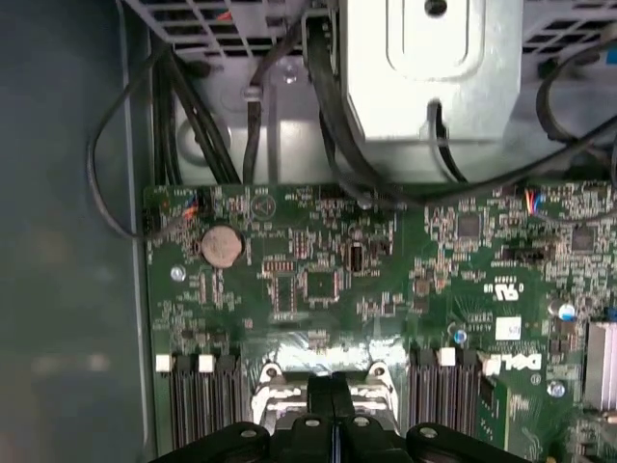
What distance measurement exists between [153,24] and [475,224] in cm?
17.0

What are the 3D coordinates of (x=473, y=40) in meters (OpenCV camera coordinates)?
(0.046, -0.053, 0.104)

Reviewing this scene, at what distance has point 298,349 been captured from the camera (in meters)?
0.20

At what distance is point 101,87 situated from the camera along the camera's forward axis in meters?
0.16

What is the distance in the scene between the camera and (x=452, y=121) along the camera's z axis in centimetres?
10.6

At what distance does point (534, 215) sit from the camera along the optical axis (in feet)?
0.62

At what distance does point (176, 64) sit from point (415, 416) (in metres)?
0.21

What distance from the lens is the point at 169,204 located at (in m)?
0.19

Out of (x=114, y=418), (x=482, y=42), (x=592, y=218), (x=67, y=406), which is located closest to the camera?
(x=482, y=42)

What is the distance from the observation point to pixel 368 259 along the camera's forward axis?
192mm

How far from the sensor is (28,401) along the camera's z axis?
0.12 m

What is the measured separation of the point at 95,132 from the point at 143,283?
7.8cm

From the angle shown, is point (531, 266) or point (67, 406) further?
point (531, 266)

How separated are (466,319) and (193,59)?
0.624 feet

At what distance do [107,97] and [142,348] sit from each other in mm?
119

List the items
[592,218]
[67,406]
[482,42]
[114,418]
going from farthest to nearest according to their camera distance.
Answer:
[592,218], [114,418], [67,406], [482,42]

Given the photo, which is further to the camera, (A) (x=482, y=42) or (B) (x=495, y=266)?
(B) (x=495, y=266)

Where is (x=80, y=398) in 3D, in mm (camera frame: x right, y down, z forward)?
(-85, 62, 143)

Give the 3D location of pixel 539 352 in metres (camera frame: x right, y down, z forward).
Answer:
(0.121, 0.061, 0.197)

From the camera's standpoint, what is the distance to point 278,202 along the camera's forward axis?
0.19 m

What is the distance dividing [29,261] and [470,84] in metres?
0.14

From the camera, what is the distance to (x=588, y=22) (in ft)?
0.50

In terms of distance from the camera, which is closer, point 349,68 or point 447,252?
point 349,68
